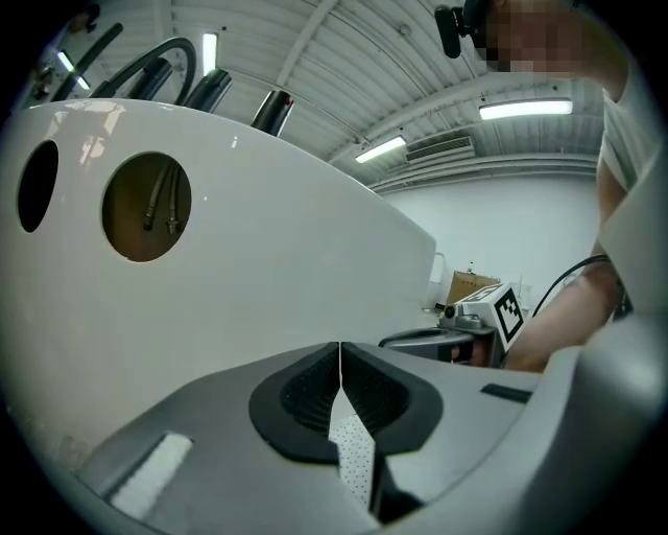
Q1. Quick one: point [405, 345] nearer the lens than point [449, 198]? (yes/no)
A1. yes

Q2. Is the separation between point [402, 242] and the camera under 0.4 m? (yes/no)
A2. yes

Q3. i need the depth for point [238, 143]
Measure in meters. Leave out the unit.
A3. 0.13

